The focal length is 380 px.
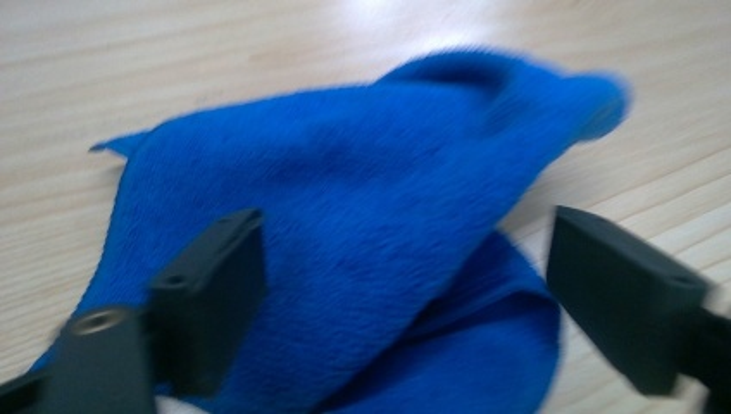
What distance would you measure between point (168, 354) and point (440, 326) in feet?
0.236

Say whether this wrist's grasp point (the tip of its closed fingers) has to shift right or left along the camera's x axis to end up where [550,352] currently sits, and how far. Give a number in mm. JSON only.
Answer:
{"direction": "right", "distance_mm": 42}

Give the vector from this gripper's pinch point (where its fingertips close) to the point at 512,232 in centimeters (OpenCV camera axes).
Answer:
(4.9, 0.3, 3.6)

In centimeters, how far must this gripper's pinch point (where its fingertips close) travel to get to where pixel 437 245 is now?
1.7

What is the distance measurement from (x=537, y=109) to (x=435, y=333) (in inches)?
3.21

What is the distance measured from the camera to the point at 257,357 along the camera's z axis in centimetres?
9.8

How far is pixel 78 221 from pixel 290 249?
0.101 m

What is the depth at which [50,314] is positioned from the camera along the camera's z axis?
0.127 m

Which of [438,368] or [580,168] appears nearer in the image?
[438,368]

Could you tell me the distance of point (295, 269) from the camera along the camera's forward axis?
0.106 metres

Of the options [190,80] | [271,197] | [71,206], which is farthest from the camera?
[190,80]

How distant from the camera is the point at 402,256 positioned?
99 millimetres

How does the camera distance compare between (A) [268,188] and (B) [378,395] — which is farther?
(A) [268,188]

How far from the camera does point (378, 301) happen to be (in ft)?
0.320

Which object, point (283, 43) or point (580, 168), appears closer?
point (580, 168)

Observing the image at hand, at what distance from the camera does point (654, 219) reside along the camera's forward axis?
154 millimetres

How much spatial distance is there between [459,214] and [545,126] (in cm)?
4.9

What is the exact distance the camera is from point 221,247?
0.247 feet

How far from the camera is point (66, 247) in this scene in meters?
0.142

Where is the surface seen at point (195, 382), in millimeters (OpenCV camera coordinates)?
(-30, 30, 64)

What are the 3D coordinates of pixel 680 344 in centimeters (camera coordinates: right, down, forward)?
(5.2, 2.3, 6.2)

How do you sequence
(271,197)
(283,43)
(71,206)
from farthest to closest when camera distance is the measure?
1. (283,43)
2. (71,206)
3. (271,197)

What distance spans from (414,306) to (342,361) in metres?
0.023

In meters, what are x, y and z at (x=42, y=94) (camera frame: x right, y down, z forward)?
(-0.169, -0.059, 0.194)

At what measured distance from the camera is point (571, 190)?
0.531 feet

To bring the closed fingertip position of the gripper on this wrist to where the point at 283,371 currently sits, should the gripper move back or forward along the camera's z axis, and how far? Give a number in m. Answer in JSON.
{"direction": "back", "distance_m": 0.017}

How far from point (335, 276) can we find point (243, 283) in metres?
0.028
